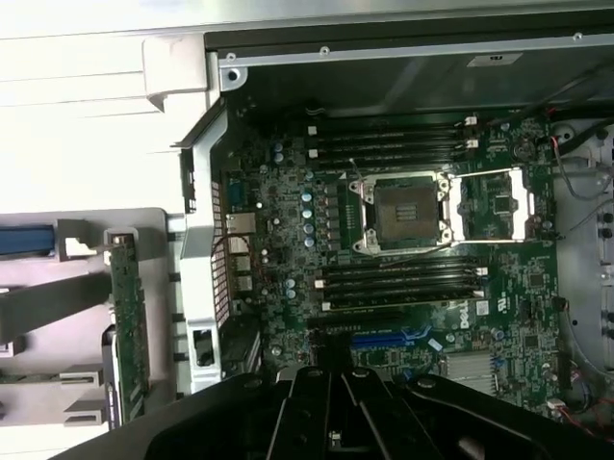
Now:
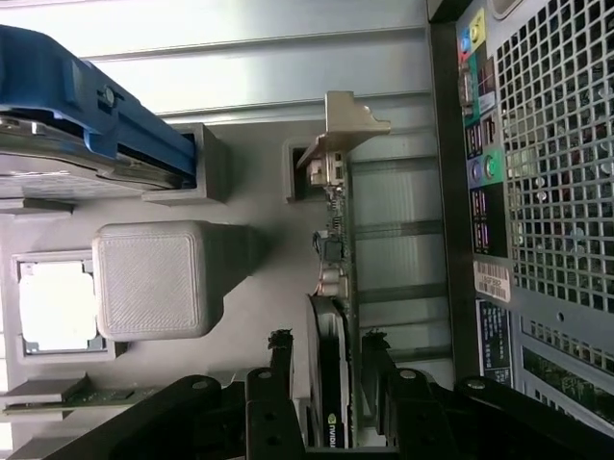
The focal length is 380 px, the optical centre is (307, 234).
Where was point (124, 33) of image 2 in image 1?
[24, 148]
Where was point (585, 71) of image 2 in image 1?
hidden
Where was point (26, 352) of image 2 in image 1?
out of view
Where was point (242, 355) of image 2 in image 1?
[97, 354]
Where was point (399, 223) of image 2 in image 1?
hidden
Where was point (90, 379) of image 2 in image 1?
[1, 369]
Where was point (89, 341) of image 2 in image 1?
out of view
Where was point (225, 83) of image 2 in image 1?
[89, 181]
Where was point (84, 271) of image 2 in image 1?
out of view
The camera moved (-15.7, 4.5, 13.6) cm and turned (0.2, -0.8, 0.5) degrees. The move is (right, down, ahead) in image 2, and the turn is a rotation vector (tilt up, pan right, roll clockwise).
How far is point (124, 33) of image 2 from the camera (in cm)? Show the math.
In image 1: (24, 148)
Lens distortion: small
Corrected for the turn = (24, 148) rotated by (-0.2, 0.8, -0.5) degrees = (32, 153)
Shift in y = 153 - 33 = 120 px
Pixels from centre = 153 - 234 = -81 px
Depth = (focal length * move down - pixels from centre * move ahead) / shift = (380 * 4.5 - (-81) * 13.6) / 120 = (1710 - (-1101.6)) / 120 = 2811.6 / 120 = 23.4 cm
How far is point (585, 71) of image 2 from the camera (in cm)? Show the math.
In image 1: hidden, so can't triangulate
Depth by eye: about 12.5 cm
